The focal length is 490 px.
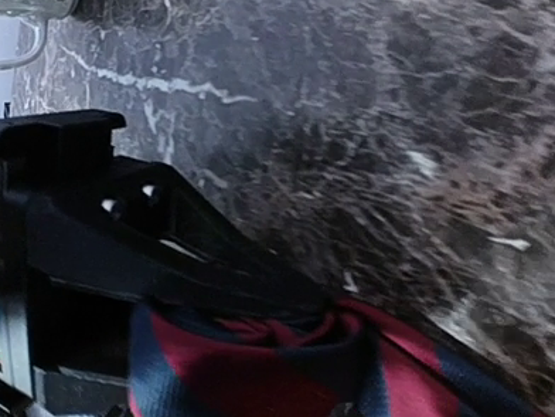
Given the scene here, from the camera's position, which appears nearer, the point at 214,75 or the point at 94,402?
the point at 94,402

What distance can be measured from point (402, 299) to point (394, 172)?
33mm

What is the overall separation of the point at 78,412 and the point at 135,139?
154mm

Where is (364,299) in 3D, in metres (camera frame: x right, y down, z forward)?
(0.024, 0.025, 0.132)

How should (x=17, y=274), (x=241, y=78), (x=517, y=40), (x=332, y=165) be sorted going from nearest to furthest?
(x=517, y=40) → (x=17, y=274) → (x=332, y=165) → (x=241, y=78)

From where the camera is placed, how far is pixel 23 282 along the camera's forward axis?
4.62 inches

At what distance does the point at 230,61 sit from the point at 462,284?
116mm

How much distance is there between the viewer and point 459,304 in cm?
10.9

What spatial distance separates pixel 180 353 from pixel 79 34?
302mm

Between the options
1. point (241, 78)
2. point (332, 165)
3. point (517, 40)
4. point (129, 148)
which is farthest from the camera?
point (129, 148)

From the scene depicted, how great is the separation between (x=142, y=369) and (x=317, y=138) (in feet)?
0.268

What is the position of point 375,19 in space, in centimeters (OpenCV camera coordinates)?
(2.7, -5.0, 12.2)

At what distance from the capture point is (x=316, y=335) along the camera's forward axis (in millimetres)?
114

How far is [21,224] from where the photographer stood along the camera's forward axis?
0.114m

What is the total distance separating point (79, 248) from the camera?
0.114 m

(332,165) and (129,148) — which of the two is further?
(129,148)

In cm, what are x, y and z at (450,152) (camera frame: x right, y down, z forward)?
(4.1, -1.3, 10.9)

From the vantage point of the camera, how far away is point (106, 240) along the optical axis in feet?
0.368

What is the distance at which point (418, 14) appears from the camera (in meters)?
0.111

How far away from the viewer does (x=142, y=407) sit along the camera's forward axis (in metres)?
0.103

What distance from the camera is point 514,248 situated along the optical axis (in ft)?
0.320

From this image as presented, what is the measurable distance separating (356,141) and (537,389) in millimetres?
79
